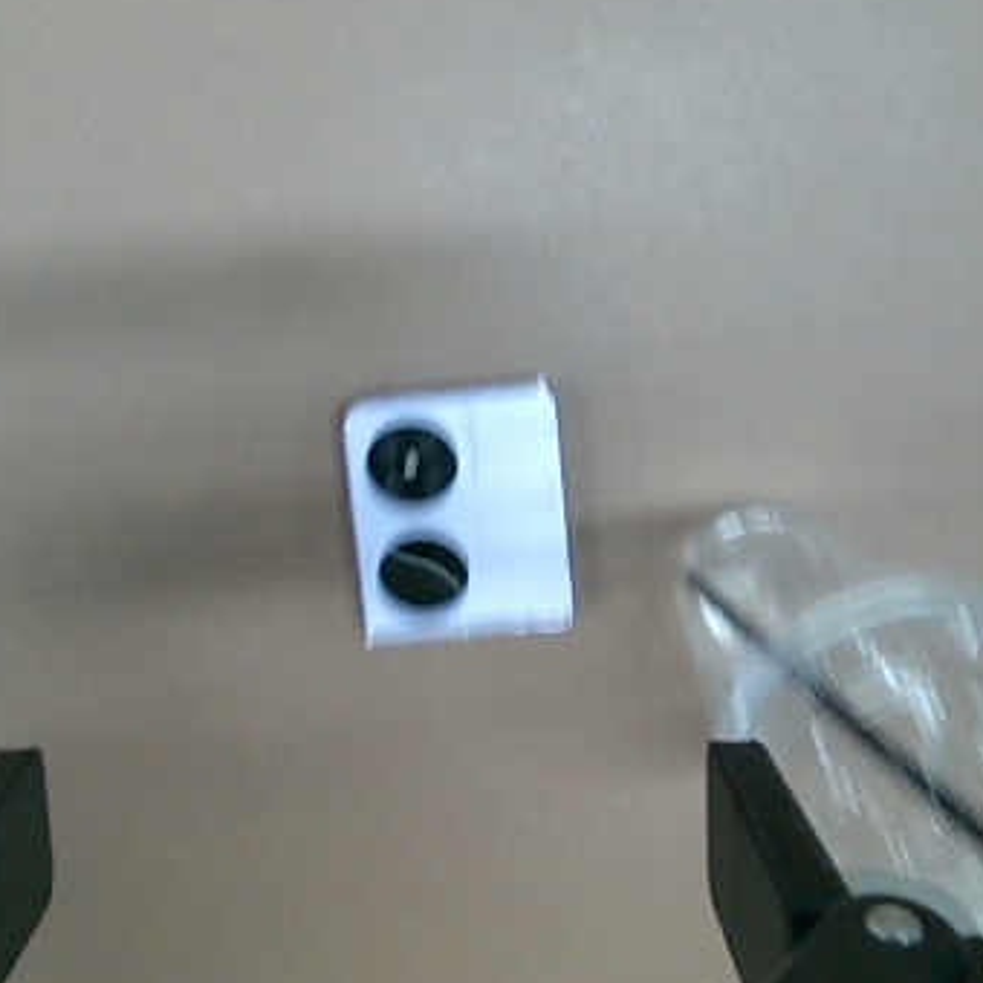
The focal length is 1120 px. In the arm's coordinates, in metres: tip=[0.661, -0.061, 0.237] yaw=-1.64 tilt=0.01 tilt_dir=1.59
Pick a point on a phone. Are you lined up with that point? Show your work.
Phone: pixel (458, 518)
Going straight down, the gripper lands at: (424, 449)
Gap right in the image ≈ 0.012 m
Gap up in the image ≈ -0.025 m
Image right, in the arm's axes = (cos(yaw), sin(yaw)) = (cos(-1.64), sin(-1.64)) = (-0.069, -0.998)
Image up, in the arm's axes = (-sin(yaw), cos(yaw)) = (0.998, -0.069)
Move = gap right × image right + gap up × image up = 0.012 × (-0.069, -0.998) + (-0.025) × (0.998, -0.069) = (-0.026, -0.010) m
Target = tip + move = (0.661, -0.061) + (-0.026, -0.010) = (0.635, -0.071) m
Length of the move = √((-0.026)² + (-0.010)²) = 0.028 m
Lined up (within 0.02 m)? 0.028 ≥ 0.02, so no
